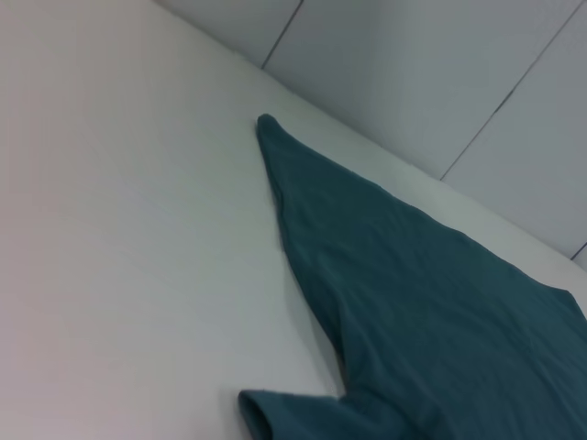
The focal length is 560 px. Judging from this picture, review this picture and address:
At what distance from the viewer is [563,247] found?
1192 mm

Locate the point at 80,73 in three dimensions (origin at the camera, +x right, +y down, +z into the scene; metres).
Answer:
(-0.169, -0.123, 0.460)

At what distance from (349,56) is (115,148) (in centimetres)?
63.9

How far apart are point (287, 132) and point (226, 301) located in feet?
1.224

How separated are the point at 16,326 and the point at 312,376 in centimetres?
15.0

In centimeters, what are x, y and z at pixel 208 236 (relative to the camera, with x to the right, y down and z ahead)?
(-5.1, 0.8, 35.8)

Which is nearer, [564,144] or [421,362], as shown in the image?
[421,362]

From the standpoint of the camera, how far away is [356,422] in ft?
0.925

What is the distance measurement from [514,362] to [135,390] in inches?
14.57

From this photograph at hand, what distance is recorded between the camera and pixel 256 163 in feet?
1.752

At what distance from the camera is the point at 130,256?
0.294 metres

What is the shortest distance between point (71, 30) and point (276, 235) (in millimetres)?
297

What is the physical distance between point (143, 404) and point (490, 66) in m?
0.926

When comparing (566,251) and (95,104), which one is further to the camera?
(566,251)

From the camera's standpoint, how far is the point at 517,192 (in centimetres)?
110.8

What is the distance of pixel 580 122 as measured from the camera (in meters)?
1.052

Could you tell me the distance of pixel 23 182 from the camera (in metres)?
0.292

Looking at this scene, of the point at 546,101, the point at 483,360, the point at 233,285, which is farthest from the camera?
the point at 546,101

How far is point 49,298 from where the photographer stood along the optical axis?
0.237m

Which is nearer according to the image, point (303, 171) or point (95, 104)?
point (95, 104)

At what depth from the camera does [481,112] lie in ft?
3.334

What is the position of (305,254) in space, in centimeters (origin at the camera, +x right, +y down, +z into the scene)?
(1.4, 2.3, 41.3)

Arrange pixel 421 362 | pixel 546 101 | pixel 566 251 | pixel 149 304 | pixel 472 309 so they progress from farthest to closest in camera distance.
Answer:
1. pixel 566 251
2. pixel 546 101
3. pixel 472 309
4. pixel 421 362
5. pixel 149 304
